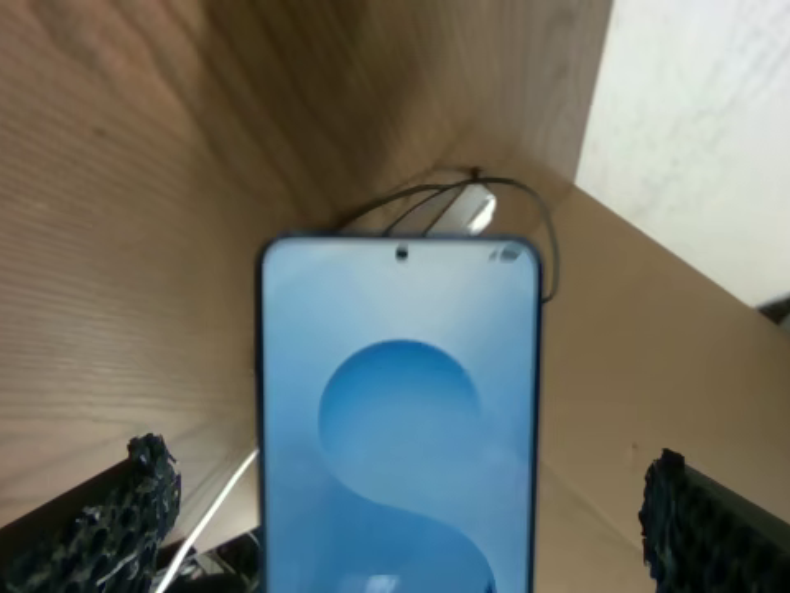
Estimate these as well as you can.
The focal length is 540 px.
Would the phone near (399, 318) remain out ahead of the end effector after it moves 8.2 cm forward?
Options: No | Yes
No
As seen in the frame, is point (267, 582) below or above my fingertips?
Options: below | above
below
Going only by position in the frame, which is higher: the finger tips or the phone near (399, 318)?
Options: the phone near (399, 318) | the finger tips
the phone near (399, 318)
